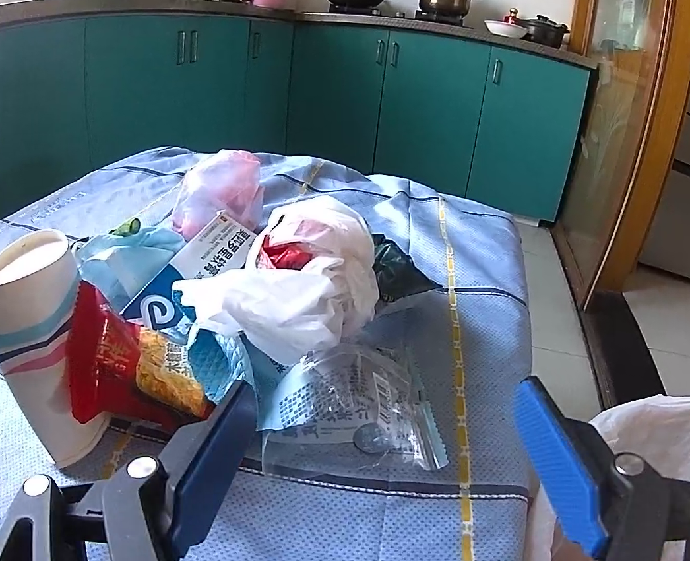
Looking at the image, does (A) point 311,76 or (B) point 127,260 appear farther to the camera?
(A) point 311,76

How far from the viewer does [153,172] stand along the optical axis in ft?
1.51

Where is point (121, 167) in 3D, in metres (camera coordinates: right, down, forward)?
(-0.301, -0.147, 0.469)

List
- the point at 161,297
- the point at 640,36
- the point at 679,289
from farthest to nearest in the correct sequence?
the point at 679,289
the point at 640,36
the point at 161,297

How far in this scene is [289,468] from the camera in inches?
6.46

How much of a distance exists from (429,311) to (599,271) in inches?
41.86

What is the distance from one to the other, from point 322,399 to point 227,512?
0.06 meters

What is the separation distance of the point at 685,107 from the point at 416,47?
41.47 inches

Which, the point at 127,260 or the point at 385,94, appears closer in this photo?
the point at 127,260

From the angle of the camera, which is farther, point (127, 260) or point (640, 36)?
point (640, 36)

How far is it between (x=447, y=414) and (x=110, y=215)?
37.0 cm

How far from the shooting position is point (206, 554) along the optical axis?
0.12m

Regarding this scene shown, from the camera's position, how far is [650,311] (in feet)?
3.84

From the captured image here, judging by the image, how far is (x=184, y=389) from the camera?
16.0cm

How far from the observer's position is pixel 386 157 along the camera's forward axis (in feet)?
5.62

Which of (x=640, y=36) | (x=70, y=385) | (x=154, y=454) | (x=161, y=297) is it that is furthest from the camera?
(x=640, y=36)

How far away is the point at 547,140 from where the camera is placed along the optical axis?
145.5 centimetres

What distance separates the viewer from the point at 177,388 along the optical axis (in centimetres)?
15.8

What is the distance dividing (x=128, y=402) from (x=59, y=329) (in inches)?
1.69

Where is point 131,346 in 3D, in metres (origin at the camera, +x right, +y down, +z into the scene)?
(-0.094, 0.029, 0.158)

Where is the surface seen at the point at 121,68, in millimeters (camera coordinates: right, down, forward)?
(-553, -501, 774)

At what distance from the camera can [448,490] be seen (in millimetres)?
157

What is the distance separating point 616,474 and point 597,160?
1494 mm
